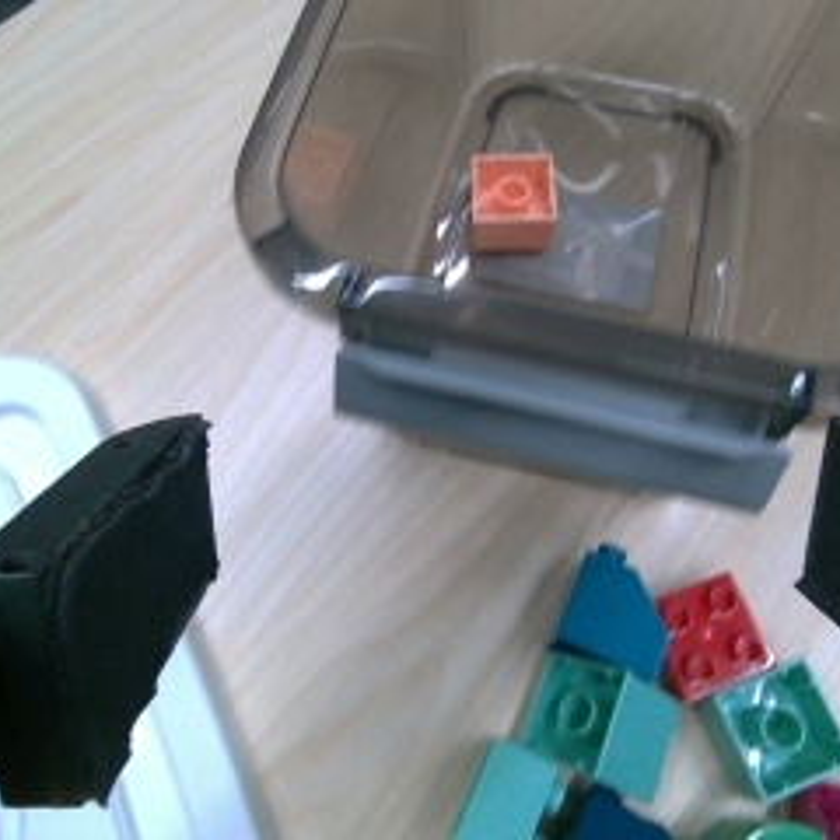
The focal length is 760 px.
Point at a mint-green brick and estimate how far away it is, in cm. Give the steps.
Position in the image: (600, 722)
Endpoints: (537, 700), (666, 747)
Span in the image = sqrt((666 - 537)**2 + (747 - 700)**2) = 137 px
Physical span ~ 4.1 cm
Depth = focal length * physical span / span in the image = 760 * 4.1 / 137 = 22.7 cm
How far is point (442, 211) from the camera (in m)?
0.324
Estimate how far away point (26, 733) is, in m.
0.066
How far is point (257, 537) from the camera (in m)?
0.271
